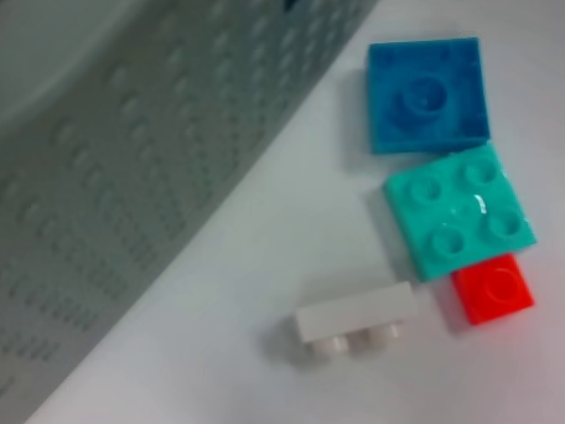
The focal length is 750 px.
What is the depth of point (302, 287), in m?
0.220
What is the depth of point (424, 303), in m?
0.216
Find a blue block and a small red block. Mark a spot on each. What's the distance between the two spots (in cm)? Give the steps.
Blue block: pixel (428, 107), depth ≈ 22.3 cm
Small red block: pixel (491, 287), depth ≈ 20.7 cm
Offset in the image plane ≈ 5.2 cm
Depth offset = 22.3 - 20.7 = 1.6 cm
Distance = √(offset in the image plane² + depth offset²) = √(5.2² + 1.6²) = 5.4 cm
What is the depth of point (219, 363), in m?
0.217
